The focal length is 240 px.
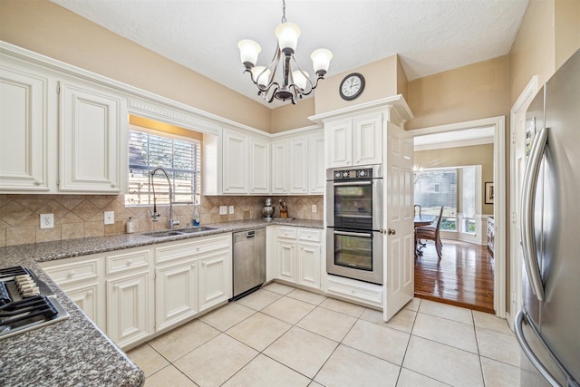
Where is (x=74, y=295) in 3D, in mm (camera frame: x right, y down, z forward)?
(-1508, 711, 1691)

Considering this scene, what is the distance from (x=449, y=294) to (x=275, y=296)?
2216 millimetres

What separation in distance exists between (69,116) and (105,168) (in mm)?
450

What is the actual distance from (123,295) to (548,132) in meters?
2.74

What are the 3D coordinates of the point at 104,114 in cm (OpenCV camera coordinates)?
(-159, -68, 207)

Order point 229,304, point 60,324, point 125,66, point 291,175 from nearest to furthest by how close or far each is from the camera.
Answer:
point 60,324 < point 125,66 < point 229,304 < point 291,175

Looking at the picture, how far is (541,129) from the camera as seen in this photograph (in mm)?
1001

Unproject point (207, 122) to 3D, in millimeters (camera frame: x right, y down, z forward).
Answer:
(-1010, -870, 2971)

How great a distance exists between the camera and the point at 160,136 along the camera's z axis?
2887 mm

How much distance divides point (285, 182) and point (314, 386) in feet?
8.48

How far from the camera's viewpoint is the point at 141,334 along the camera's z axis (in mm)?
2041

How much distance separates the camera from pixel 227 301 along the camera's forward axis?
2814 millimetres

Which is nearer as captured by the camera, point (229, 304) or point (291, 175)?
point (229, 304)

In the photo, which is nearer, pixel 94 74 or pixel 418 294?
pixel 94 74

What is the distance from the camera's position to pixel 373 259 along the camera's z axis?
2.62m

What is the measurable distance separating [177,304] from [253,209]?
1.92 metres

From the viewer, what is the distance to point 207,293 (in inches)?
102

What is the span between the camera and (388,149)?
2.44 meters

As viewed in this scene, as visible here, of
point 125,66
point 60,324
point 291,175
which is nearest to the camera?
point 60,324

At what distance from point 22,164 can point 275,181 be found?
2.72 meters

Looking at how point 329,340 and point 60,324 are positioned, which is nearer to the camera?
point 60,324

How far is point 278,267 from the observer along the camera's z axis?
3.45 m

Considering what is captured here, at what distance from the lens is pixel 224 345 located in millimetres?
2090
